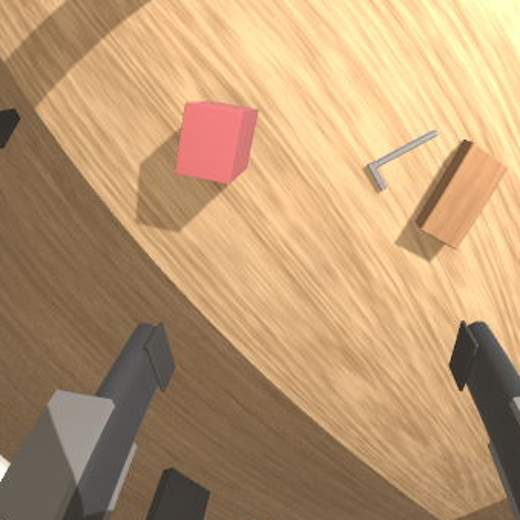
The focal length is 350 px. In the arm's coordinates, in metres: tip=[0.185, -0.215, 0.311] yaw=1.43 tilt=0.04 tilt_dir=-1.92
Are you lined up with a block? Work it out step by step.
Block: pixel (215, 140)
Where the gripper would land: (320, 193)
Gap right in the picture ≈ -0.074 m
Gap up in the picture ≈ 0.058 m
Picture right, in the arm's axes = (cos(yaw), sin(yaw)) = (cos(1.43), sin(1.43)) = (0.140, 0.990)
Picture up, in the arm's axes = (-sin(yaw), cos(yaw)) = (-0.990, 0.140)
Move = gap right * picture right + gap up * picture up = -0.074 * (0.140, 0.990) + 0.058 * (-0.990, 0.140) = (-0.068, -0.065) m
Target = tip + move = (0.185, -0.215) + (-0.068, -0.065) = (0.117, -0.280) m
Length of the move = sqrt((-0.068)^2 + (-0.065)^2) = 0.094 m
Lined up (within 0.02 m)? 0.094 >= 0.02, so no
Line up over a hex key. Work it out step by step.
Hex key: pixel (394, 155)
Where the gripper would land: (320, 193)
Gap right in the picture ≈ 0.066 m
Gap up in the picture ≈ 0.037 m
Picture right, in the arm's axes = (cos(yaw), sin(yaw)) = (cos(1.43), sin(1.43)) = (0.140, 0.990)
Picture up, in the arm's axes = (-sin(yaw), cos(yaw)) = (-0.990, 0.140)
Move = gap right * picture right + gap up * picture up = 0.066 * (0.140, 0.990) + 0.037 * (-0.990, 0.140) = (-0.027, 0.071) m
Target = tip + move = (0.185, -0.215) + (-0.027, 0.071) = (0.158, -0.144) m
Length of the move = sqrt((-0.027)^2 + 0.071^2) = 0.076 m
Lined up to begin with (within 0.02 m)? 0.076 >= 0.02, so no
